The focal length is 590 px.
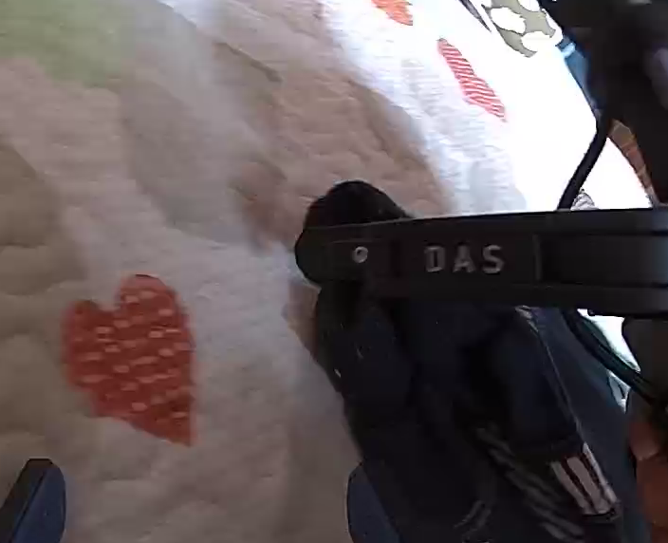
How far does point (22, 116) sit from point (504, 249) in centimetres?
14.3

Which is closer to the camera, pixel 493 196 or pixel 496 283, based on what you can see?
pixel 496 283

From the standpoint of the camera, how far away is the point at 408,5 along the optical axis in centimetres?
49.7

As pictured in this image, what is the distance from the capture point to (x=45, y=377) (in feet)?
0.40

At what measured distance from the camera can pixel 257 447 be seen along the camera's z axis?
153mm

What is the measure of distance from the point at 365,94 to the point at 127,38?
0.15 metres

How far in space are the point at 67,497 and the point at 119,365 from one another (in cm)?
3.7

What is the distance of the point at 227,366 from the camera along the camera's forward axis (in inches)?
6.32

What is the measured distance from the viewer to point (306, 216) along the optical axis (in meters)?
0.21

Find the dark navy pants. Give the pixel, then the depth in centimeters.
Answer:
(460,402), 19.5 centimeters

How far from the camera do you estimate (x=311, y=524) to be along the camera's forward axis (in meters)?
0.15

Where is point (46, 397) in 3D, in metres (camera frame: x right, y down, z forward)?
(-0.065, 0.029, 0.121)

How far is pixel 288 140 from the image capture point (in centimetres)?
24.5

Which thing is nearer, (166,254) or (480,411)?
(166,254)

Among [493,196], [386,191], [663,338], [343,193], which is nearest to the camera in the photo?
[663,338]

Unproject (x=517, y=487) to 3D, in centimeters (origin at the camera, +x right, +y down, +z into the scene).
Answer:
(7.1, 7.7, 19.8)

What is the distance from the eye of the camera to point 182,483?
0.13 metres

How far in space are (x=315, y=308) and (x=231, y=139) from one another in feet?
0.24
